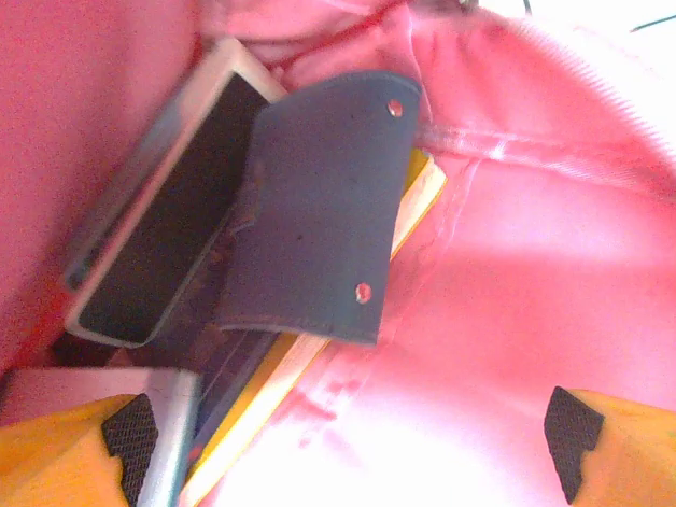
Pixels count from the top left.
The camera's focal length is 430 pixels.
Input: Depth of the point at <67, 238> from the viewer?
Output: 22.9 cm
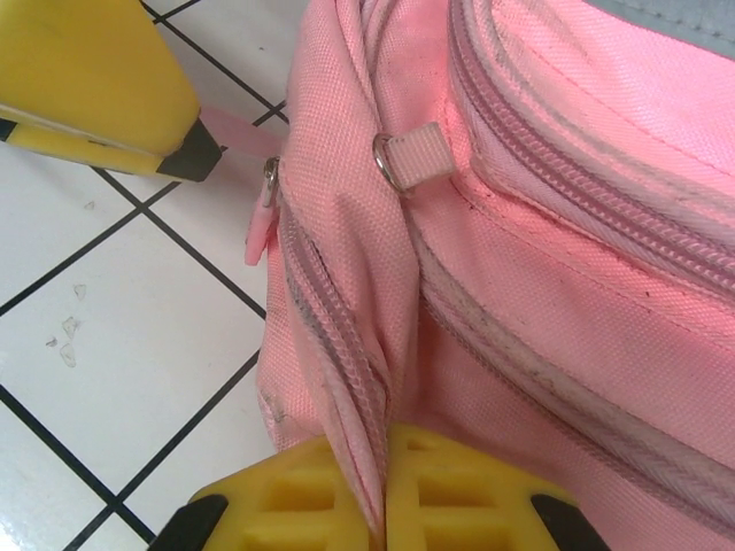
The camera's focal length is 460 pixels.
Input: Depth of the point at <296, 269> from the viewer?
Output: 8.3 cm
